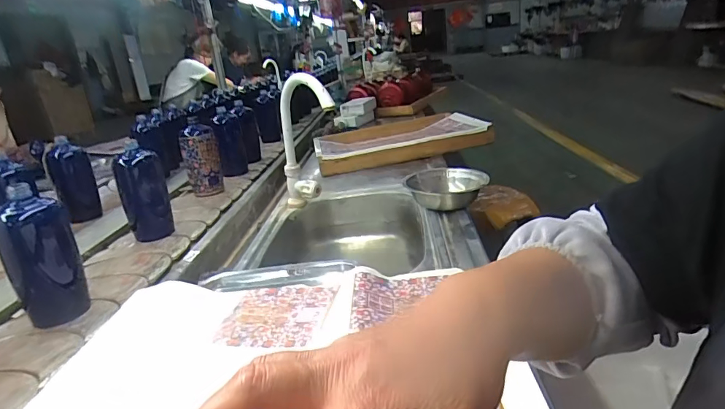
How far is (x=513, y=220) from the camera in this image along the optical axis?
58.73 inches

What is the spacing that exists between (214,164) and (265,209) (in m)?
0.17

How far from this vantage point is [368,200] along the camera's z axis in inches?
41.56

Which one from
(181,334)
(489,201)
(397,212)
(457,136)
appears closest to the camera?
(181,334)

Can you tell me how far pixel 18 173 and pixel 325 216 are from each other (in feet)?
2.11

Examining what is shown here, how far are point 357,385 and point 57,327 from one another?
59.7 cm

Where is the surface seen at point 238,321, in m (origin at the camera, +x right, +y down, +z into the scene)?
(-0.163, 0.154, 0.584)

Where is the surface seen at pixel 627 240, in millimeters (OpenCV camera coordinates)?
(177, 24, 295)

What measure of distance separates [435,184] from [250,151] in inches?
27.28

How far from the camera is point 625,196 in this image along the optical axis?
0.31 metres

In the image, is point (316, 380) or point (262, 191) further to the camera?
point (262, 191)

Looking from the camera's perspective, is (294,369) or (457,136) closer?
(294,369)

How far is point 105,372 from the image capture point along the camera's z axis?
48.9 cm

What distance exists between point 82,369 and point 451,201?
1.987ft

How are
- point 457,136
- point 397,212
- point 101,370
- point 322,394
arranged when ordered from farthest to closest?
point 457,136 > point 397,212 > point 101,370 > point 322,394

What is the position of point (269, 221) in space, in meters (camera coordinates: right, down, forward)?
(-0.202, 0.037, 0.963)

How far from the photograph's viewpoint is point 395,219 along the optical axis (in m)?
1.06

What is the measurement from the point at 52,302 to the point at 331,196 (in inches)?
23.44

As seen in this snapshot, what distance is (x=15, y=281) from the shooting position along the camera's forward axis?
1.965ft

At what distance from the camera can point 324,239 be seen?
3.285 feet

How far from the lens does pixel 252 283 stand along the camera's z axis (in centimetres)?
66.9

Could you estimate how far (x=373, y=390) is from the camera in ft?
0.61

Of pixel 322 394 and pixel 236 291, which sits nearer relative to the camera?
pixel 322 394
